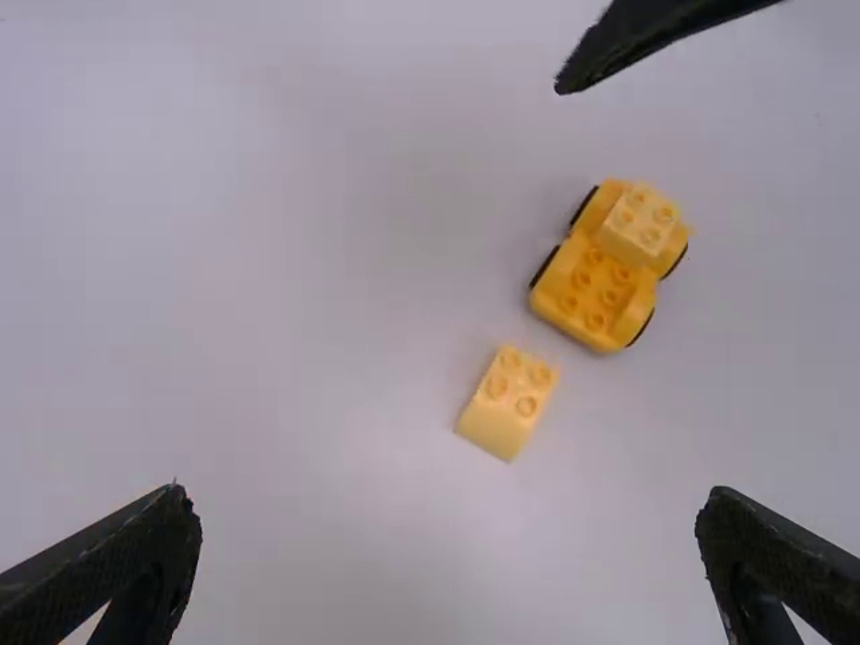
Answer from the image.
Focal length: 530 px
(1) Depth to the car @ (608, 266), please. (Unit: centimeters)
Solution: About 27.9 centimeters.
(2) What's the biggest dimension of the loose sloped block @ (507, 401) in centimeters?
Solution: Somewhere around 5.1 centimeters.
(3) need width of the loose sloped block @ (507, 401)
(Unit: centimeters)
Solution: Looks like 3.3 centimeters.
